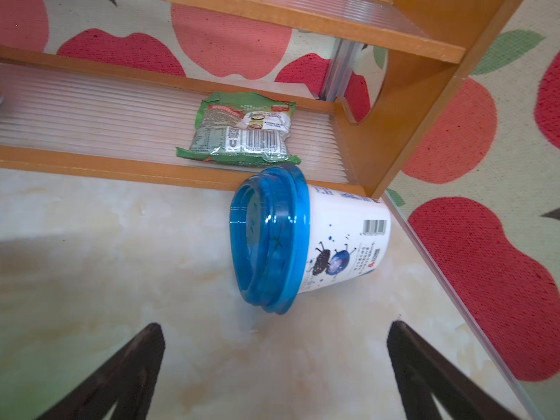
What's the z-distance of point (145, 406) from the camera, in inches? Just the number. 3
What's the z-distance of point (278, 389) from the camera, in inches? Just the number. 6
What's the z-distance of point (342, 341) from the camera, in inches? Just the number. 7
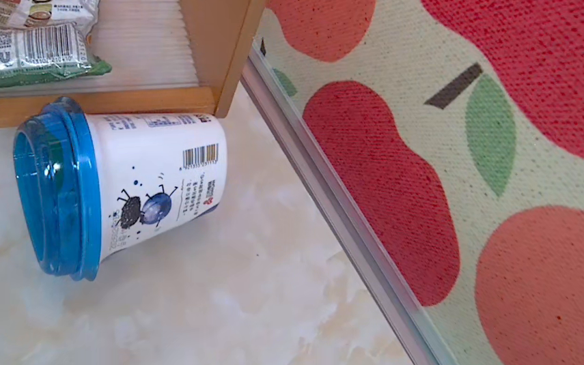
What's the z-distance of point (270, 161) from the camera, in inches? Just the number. 14
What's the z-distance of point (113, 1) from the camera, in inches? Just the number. 14
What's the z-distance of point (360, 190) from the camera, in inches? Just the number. 17
